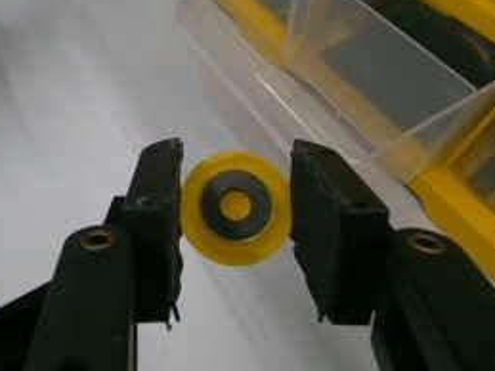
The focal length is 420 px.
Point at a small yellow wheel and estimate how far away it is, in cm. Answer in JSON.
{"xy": [236, 194], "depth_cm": 8.7}
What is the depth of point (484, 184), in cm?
21.7
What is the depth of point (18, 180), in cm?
26.8
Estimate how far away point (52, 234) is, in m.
0.25
